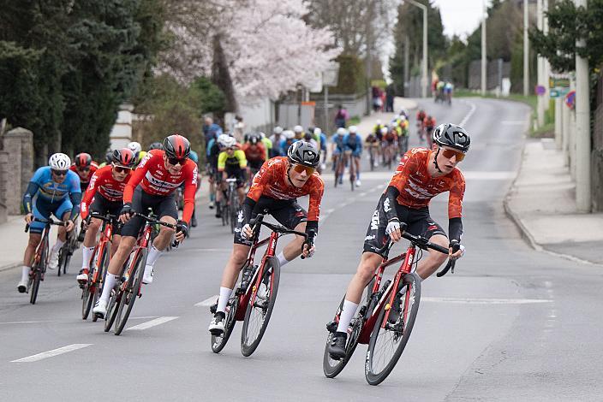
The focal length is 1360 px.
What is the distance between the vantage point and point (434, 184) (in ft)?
32.3

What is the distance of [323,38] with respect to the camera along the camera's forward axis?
64812 millimetres

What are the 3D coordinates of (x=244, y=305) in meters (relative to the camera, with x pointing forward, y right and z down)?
(10.86, -0.45, 0.84)

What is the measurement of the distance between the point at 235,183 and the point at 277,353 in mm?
15572

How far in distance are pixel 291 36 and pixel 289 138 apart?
24752 millimetres

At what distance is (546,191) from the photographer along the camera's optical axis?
38.5m

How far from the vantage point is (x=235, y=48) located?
57.2m

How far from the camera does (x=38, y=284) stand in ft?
53.1

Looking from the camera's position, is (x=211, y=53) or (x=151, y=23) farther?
(x=211, y=53)

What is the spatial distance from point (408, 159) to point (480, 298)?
6.84 meters

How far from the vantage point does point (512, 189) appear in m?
40.3

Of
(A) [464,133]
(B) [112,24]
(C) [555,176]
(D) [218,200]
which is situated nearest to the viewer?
(A) [464,133]

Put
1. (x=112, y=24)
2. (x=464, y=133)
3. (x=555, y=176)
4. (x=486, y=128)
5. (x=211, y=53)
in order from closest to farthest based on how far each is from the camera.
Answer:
(x=464, y=133)
(x=112, y=24)
(x=555, y=176)
(x=211, y=53)
(x=486, y=128)

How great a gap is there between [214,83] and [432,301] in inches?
1578

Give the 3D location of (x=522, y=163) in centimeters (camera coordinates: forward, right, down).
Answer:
(5269, 852, -144)

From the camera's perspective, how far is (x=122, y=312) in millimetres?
12398

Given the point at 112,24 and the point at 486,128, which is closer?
the point at 112,24

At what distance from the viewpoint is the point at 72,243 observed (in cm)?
1995

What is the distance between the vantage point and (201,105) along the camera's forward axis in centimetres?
5112

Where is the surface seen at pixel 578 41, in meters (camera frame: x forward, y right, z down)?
(31.05, 6.30, -3.63)

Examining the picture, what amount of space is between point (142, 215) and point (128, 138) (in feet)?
93.4

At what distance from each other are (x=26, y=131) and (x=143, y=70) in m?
7.72

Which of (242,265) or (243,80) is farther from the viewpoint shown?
(243,80)
